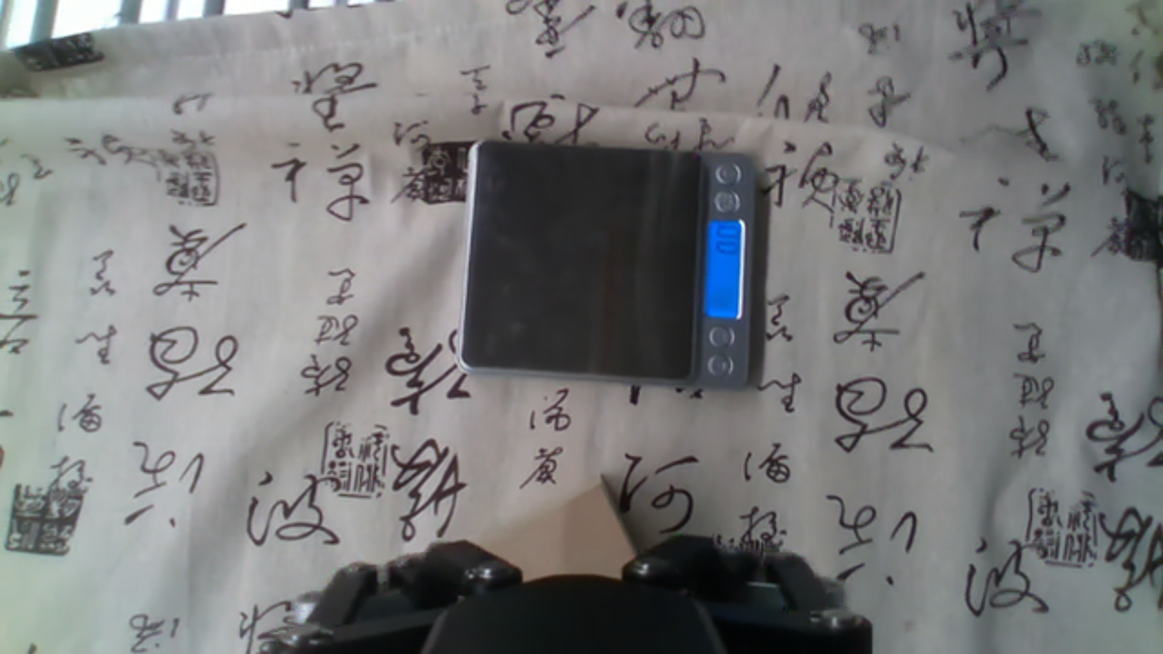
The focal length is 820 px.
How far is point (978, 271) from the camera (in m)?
0.356
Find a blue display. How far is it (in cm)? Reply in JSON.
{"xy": [724, 229], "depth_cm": 35.4}
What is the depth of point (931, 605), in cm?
34.3
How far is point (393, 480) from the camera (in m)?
0.353
